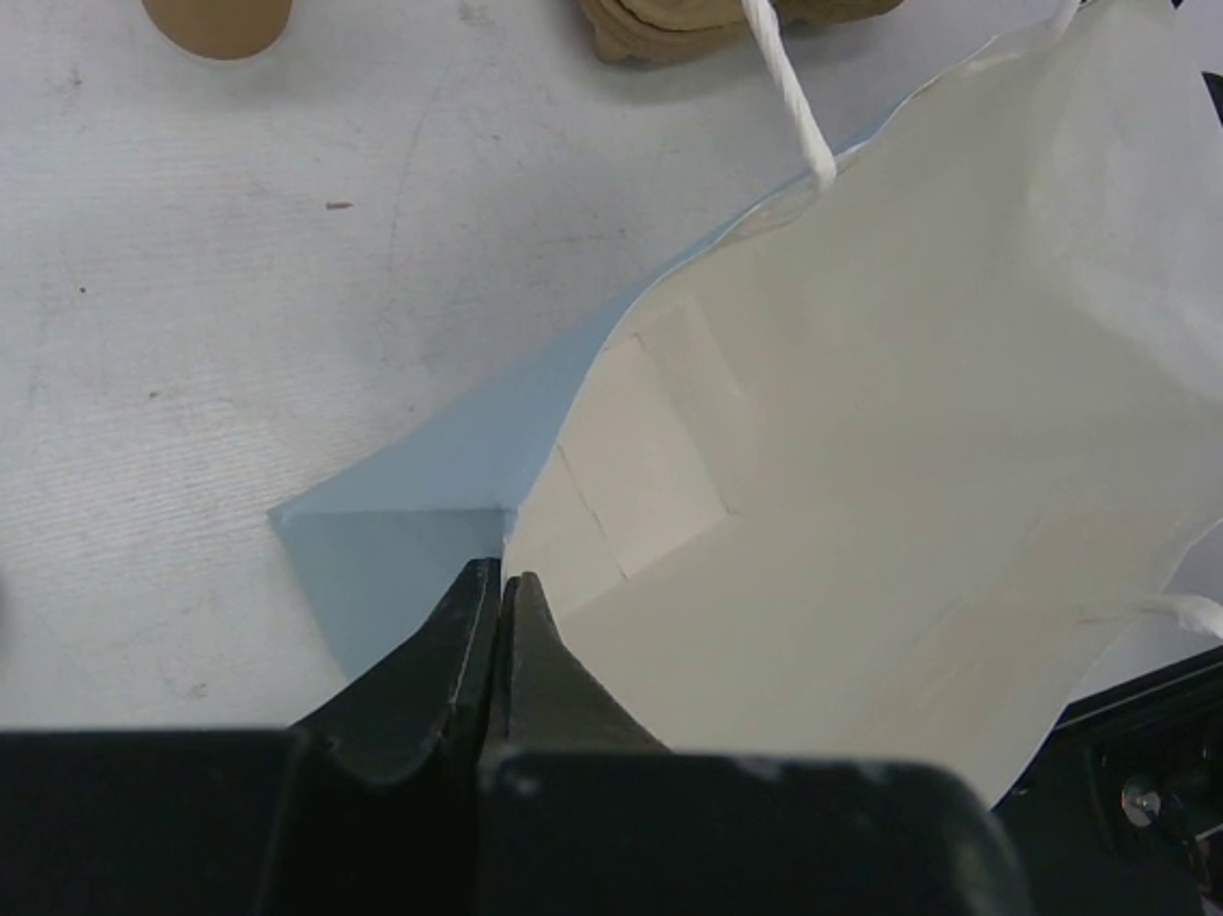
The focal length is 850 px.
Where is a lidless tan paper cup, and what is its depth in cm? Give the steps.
Position in the image: (222, 11)
Edge pixels: (147, 11), (289, 11)
Span in the image = 289 − 147 = 142 px
Real span ≈ 5.9 cm
Depth = focal length × real span / span in the image = 850 × 5.9 / 142 = 35.3 cm
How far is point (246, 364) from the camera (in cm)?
38.2
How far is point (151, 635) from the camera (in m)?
0.358
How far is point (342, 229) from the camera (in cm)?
40.2
